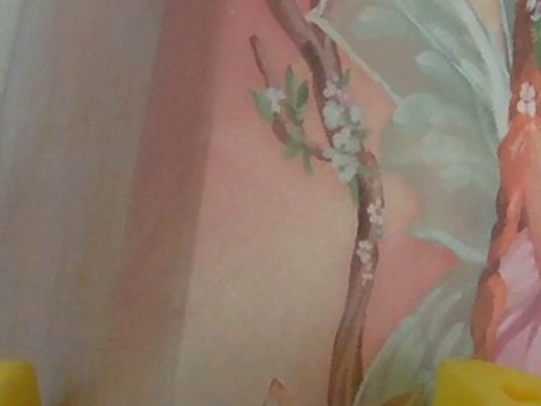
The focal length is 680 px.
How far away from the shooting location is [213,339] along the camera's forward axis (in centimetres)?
7.9

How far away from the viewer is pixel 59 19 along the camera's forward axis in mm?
122

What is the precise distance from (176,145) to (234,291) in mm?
19

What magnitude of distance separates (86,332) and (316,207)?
3.5cm

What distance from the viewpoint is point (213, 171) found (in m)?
0.08

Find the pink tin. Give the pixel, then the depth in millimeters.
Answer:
(256, 155), 83 millimeters

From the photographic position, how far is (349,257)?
0.09 m

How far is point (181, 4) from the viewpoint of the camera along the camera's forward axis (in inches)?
3.36

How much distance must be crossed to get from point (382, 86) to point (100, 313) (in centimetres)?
4.9

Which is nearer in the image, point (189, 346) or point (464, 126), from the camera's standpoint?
point (189, 346)

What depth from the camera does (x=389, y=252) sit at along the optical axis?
0.10 m

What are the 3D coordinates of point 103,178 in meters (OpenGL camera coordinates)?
(-0.024, 0.004, -0.095)

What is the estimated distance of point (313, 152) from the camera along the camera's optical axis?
0.09 meters

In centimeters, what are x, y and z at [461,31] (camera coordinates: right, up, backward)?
(3.0, 2.7, -10.5)

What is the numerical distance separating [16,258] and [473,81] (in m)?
0.08

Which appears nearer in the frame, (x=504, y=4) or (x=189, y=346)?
(x=189, y=346)

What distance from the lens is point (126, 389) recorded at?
0.08 m
